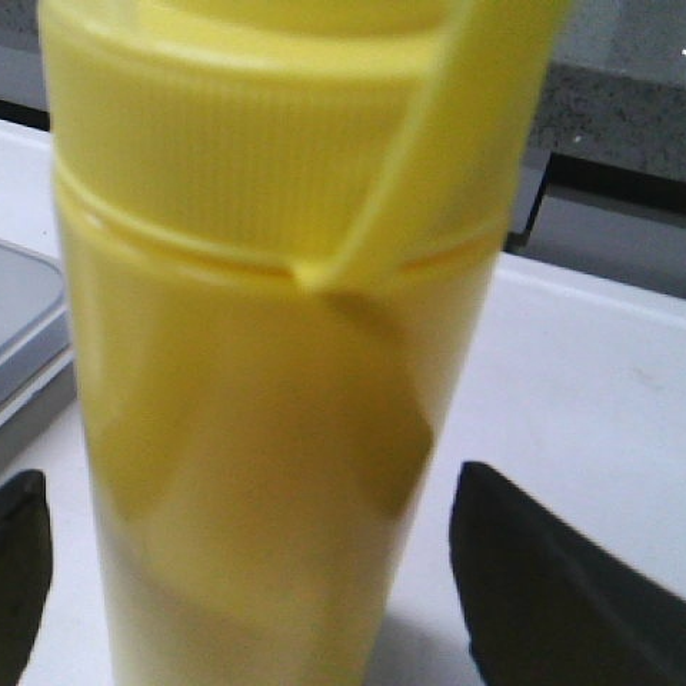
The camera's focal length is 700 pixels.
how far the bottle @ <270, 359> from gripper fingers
About 0.042 meters.

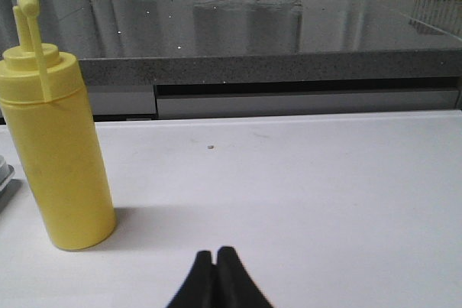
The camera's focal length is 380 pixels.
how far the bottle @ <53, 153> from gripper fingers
About 0.217 meters.

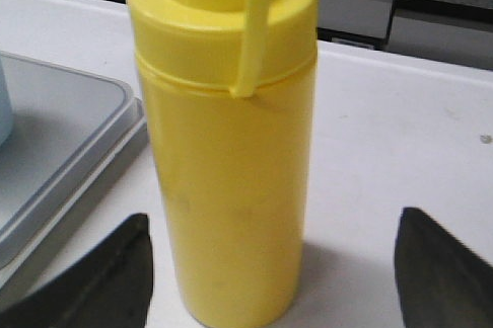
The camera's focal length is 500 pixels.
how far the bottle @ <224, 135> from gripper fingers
About 0.052 meters.

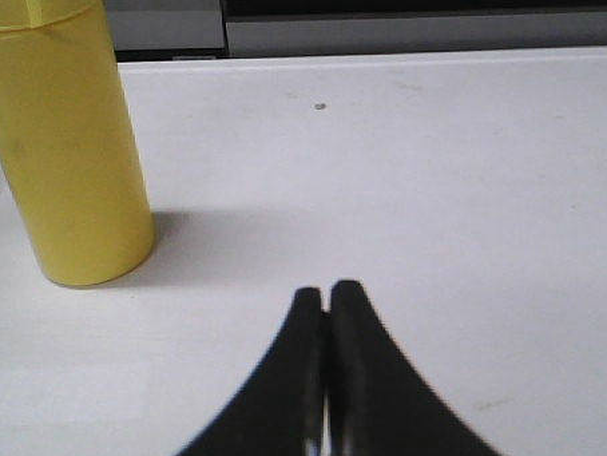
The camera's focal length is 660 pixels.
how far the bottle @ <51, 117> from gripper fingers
About 0.217 meters.

